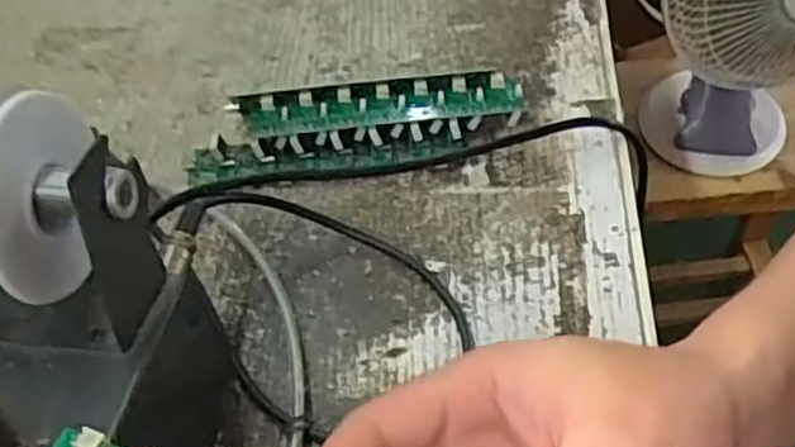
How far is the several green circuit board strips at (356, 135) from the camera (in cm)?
41.8
